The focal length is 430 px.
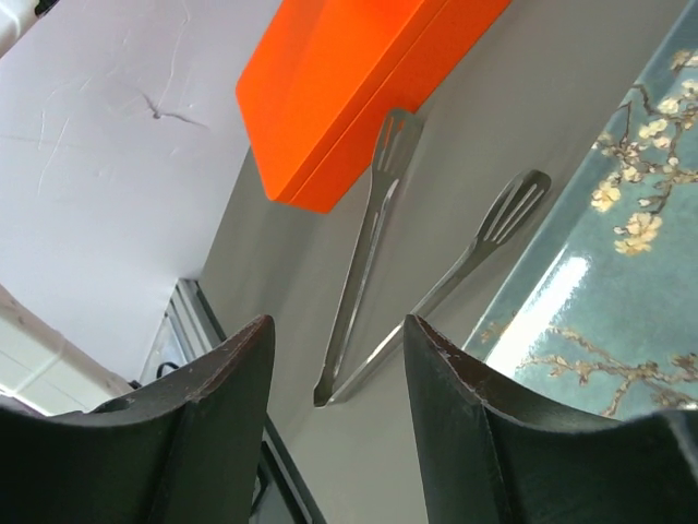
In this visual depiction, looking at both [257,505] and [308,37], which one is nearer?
[308,37]

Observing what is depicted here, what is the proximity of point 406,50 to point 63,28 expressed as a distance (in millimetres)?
436

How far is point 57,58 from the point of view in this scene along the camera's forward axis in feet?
1.680

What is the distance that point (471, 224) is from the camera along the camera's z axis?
1.054 ft

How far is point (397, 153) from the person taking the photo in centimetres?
37.6

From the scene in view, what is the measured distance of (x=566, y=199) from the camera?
26.0cm

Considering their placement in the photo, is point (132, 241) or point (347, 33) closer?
point (347, 33)

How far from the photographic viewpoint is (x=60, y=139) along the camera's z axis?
55.7 cm

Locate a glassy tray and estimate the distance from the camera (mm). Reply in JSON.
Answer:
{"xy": [611, 261], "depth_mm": 244}

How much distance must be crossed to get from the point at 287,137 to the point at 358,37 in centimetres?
11.1

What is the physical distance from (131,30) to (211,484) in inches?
24.36

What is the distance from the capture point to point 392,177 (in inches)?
15.06

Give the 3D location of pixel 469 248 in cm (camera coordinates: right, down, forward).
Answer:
(8.3, -1.2, 29.4)

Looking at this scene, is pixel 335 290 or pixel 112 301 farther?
pixel 112 301

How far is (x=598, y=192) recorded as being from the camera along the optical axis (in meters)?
0.255

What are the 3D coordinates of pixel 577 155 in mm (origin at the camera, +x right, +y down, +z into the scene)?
(146, -70, 270)

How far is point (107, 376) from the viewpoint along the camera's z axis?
0.417 metres

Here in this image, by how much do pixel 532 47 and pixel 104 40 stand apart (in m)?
0.505
